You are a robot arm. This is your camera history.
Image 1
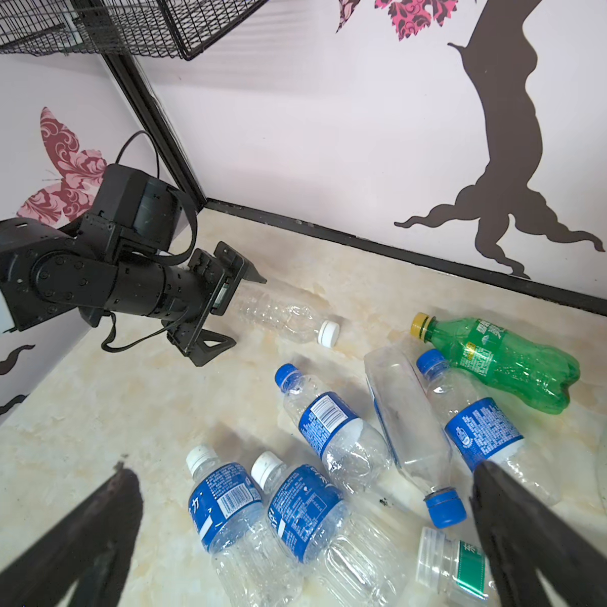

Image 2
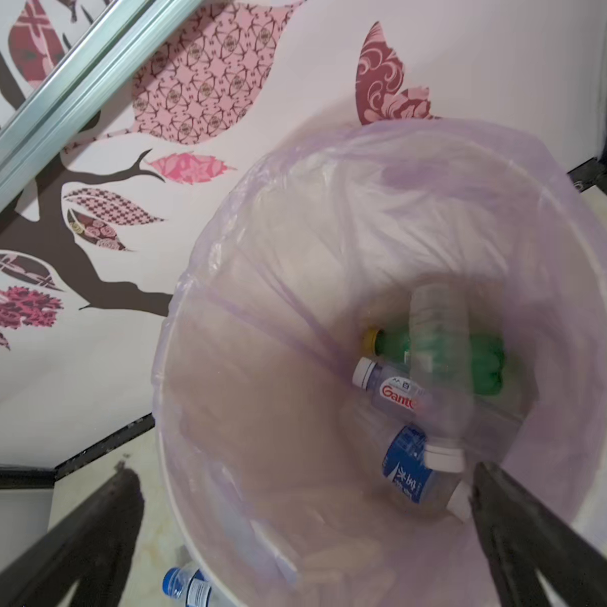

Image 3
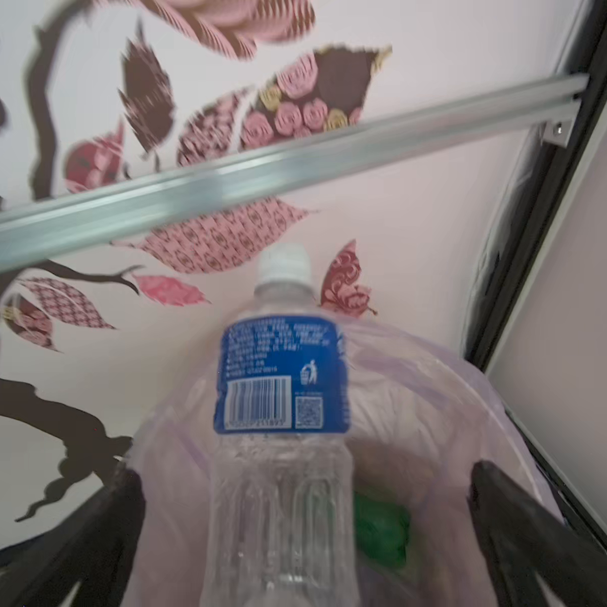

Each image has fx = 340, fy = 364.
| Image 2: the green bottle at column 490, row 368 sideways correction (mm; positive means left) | -203 |
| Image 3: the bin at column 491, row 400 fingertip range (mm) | 199 |
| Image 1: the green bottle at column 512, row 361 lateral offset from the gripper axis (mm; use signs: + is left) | -211 |
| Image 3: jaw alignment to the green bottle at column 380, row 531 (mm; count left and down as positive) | -93, 338 |
